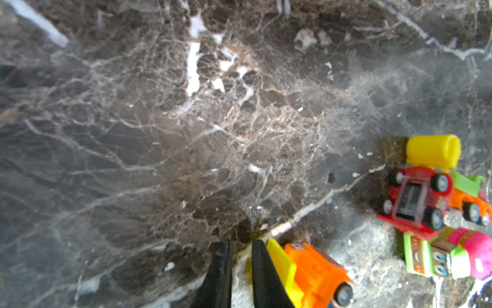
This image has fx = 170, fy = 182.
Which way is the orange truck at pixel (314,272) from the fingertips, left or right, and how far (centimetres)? Right by 3.8 centimetres.
